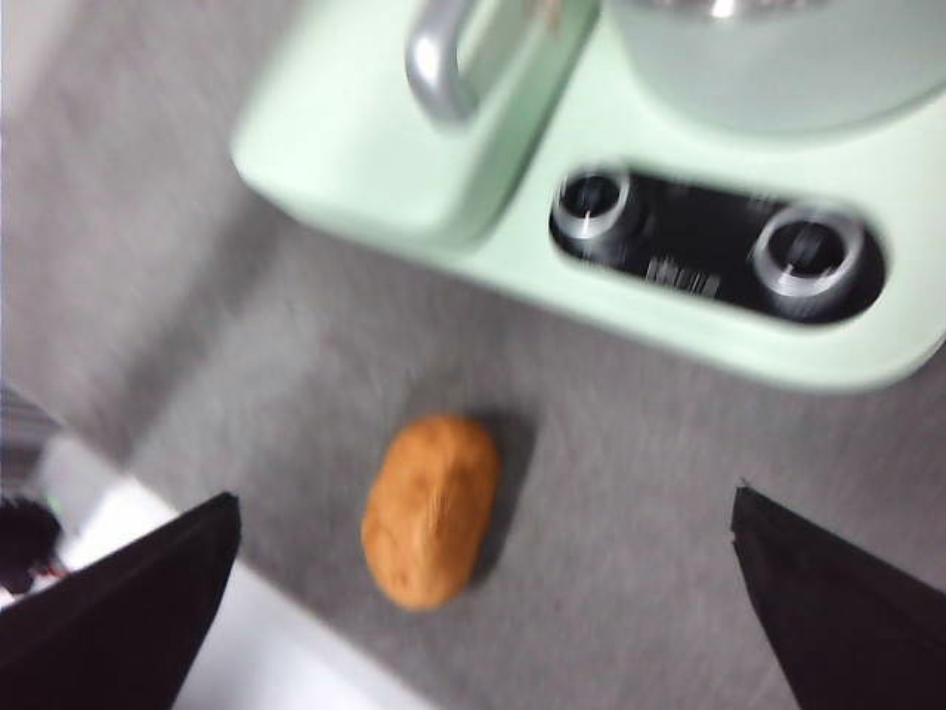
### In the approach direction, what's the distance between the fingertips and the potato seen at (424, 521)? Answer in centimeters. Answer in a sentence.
In the gripper's forward direction, the gap from the tips to the potato seen at (424, 521) measures 14.6cm.

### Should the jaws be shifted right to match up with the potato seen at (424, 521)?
Nope

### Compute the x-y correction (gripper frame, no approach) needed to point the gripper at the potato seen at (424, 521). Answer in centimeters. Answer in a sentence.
The alignment correction needed for the potato seen at (424, 521) in the tool frame is 2.7cm to the left and 10.5cm down.

